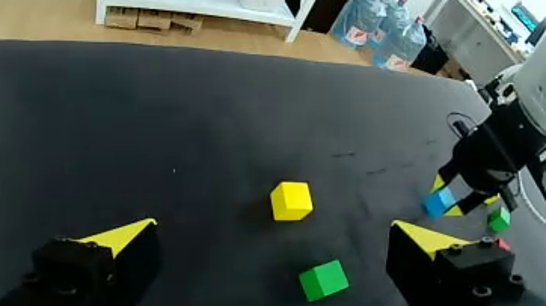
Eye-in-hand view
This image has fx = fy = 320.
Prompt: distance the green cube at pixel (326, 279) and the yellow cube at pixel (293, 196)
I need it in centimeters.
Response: 8.8 centimetres

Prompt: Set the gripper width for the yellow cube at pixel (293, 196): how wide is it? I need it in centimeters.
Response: 4.0 centimetres

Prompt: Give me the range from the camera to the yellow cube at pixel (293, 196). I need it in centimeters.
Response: 30.1 centimetres

